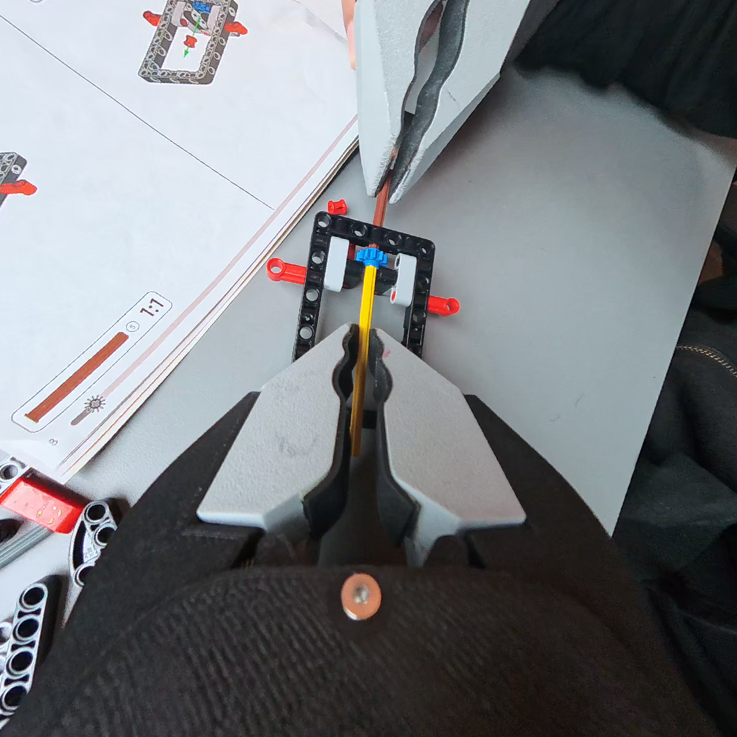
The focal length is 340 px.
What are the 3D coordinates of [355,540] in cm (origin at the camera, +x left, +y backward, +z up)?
(0.6, -13.8, -7.0)

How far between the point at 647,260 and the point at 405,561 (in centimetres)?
26.4

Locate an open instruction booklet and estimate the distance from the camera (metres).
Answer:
(115,178), 0.144 metres

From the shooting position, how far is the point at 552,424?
18.2cm

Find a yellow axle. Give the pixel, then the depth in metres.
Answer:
[367,295], 0.144 metres

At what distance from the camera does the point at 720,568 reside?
177mm

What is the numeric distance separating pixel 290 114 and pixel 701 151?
1.236ft

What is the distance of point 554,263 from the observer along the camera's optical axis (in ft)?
0.702

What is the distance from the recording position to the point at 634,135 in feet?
0.925

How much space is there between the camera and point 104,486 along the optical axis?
0.117m

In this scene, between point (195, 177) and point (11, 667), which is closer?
point (11, 667)

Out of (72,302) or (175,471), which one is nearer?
(175,471)

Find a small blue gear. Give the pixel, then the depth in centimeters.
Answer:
(371, 257), 14.3 centimeters

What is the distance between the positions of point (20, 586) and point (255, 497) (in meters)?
0.102

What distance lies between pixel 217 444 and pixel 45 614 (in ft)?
0.274

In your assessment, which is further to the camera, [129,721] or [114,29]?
[114,29]

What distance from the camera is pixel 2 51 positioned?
0.140 m

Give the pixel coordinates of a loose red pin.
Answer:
[337,207]

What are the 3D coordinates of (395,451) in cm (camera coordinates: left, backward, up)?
(-0.6, -7.8, -1.9)

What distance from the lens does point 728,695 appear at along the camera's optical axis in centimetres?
18.4

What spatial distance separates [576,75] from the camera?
27.9cm
